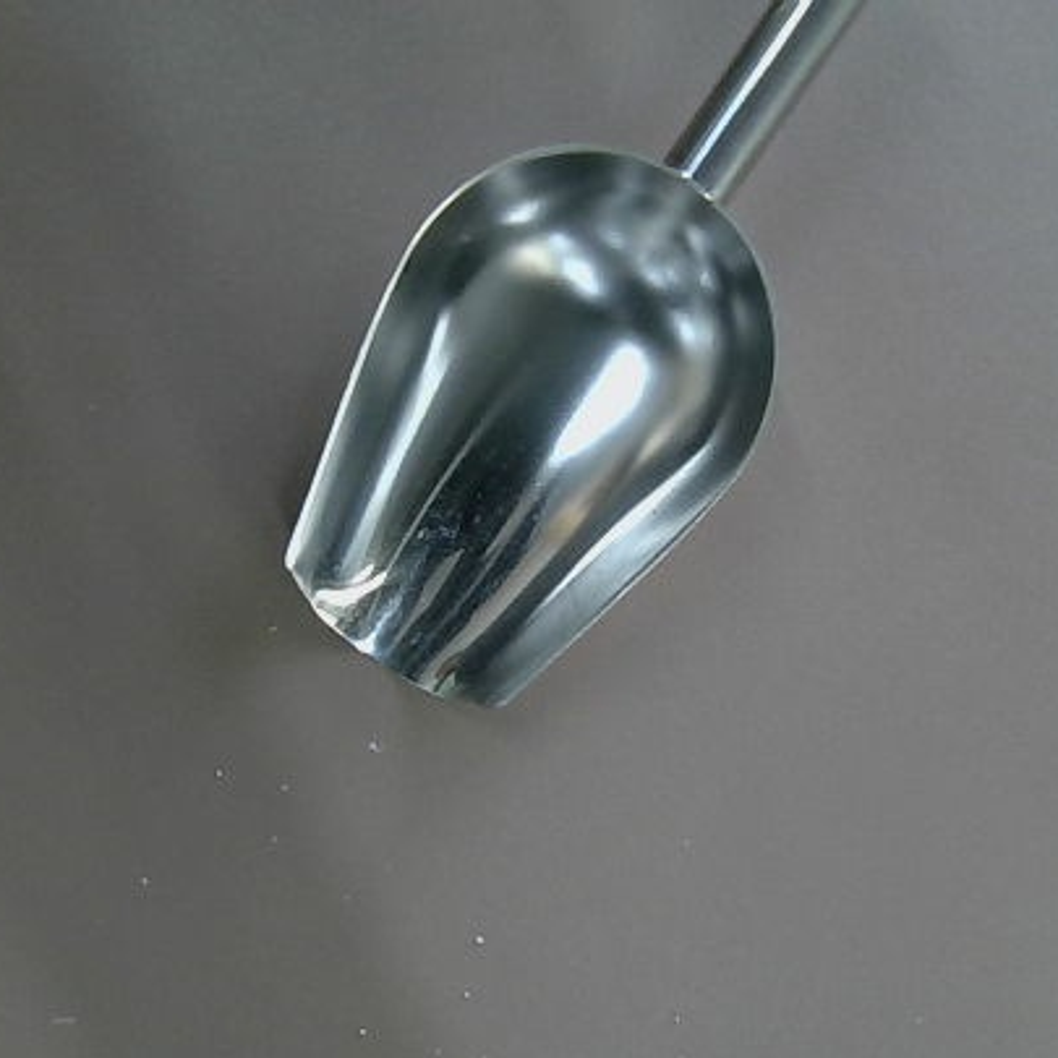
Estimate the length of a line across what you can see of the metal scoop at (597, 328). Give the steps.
Physical size: about 9.4 cm
Edges: (407, 252), (768, 397)
Size in pixels = sqrt((768 - 407)^2 + (397 - 252)^2) = 389 px
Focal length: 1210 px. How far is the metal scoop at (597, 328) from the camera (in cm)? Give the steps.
Distance = focal length * physical size / size in pixels = 1210 * 9.4 / 389 = 29.2 cm
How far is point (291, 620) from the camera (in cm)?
33.6
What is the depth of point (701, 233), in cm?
28.7
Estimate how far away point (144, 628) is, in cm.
33.5
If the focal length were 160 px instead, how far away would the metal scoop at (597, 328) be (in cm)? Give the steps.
Distance = focal length * physical size / size in pixels = 160 * 9.4 / 389 = 3.9 cm
